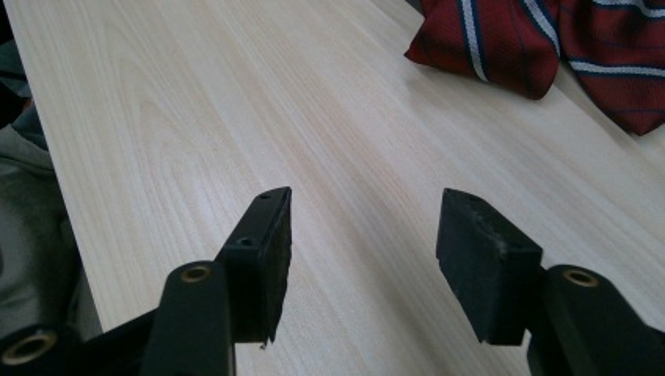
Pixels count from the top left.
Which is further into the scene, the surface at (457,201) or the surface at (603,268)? the surface at (603,268)
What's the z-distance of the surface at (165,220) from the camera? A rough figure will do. 7 in
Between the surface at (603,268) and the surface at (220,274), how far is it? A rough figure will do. 6 in
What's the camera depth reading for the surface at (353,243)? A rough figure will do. 6 in
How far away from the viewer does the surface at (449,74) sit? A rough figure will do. 7 in
